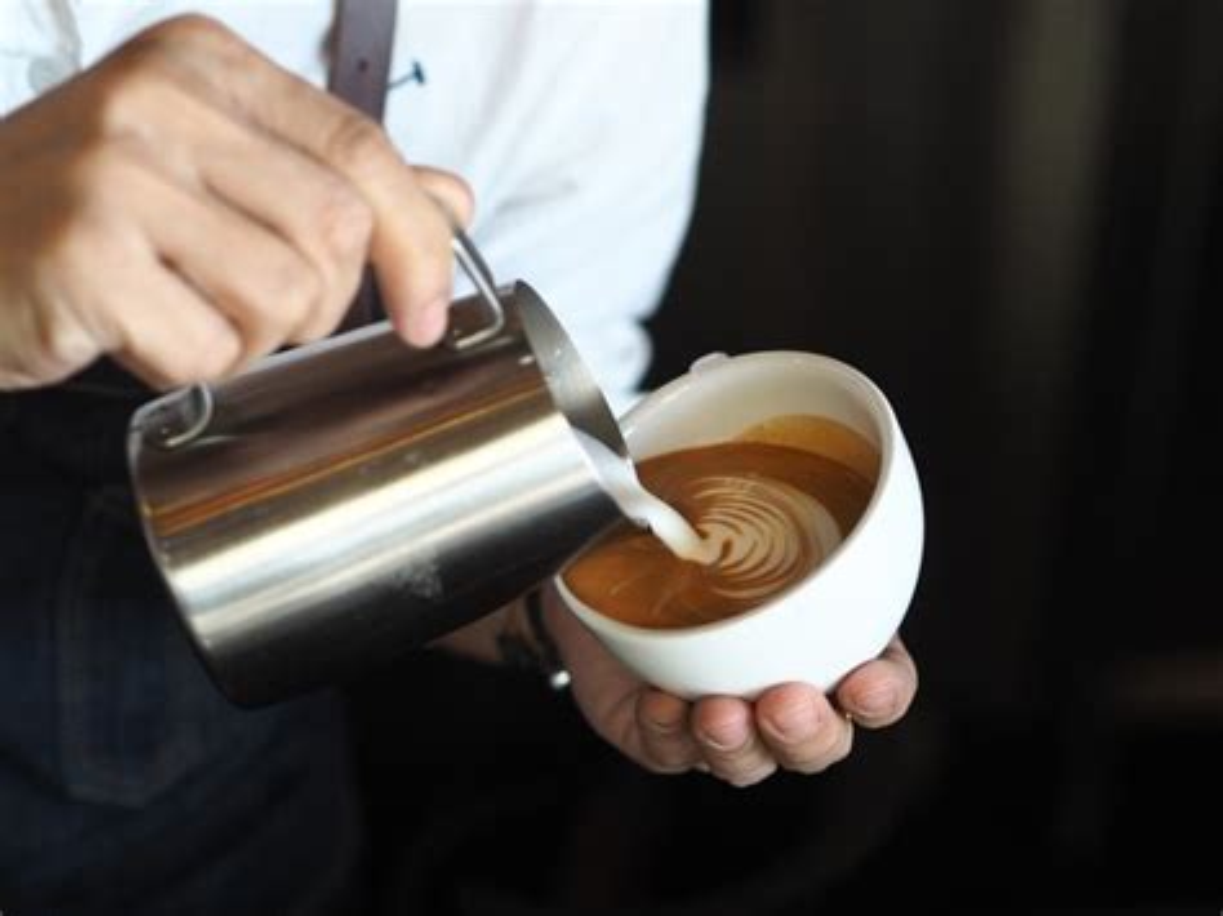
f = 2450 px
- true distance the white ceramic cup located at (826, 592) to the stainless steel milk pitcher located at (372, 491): 12.1 cm
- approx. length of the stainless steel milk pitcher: 12.0 cm
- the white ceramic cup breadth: 9.6 cm
